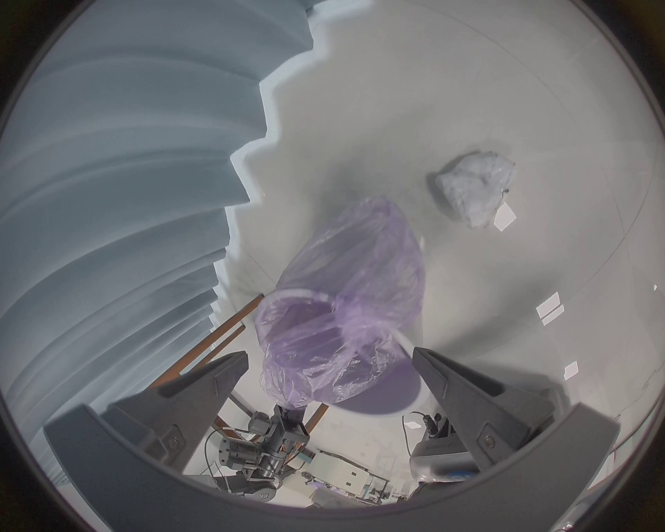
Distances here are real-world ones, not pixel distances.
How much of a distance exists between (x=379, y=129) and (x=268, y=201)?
31.2 centimetres

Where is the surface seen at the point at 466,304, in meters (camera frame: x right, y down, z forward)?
(0.281, 0.077, 0.317)

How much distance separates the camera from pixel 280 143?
1.148 ft

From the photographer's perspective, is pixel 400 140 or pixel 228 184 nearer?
pixel 400 140

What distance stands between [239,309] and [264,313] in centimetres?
65.9

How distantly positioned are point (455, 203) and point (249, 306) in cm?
61.3

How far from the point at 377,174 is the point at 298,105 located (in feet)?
0.757

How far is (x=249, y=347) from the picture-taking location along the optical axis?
0.915m

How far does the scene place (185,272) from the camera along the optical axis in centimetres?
43.3

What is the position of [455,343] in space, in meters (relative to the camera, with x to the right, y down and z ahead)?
(0.296, 0.179, 0.357)

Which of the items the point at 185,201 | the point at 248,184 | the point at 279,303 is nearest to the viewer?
the point at 279,303

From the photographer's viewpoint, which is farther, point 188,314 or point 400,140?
point 188,314

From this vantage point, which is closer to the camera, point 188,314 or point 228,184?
point 228,184

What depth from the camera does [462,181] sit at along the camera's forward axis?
20.7 centimetres

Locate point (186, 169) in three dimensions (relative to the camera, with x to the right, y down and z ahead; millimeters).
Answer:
(-318, -215, 288)

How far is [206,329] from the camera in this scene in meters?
0.921

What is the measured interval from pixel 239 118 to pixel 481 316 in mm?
634

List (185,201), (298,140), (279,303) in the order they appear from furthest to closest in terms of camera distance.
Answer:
(298,140) → (185,201) → (279,303)

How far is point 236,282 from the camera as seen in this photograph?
0.671m

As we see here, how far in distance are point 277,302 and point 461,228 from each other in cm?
32.3

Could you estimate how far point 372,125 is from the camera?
0.263 meters

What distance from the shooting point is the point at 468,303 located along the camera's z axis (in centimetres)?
31.5

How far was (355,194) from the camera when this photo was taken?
13.24 inches
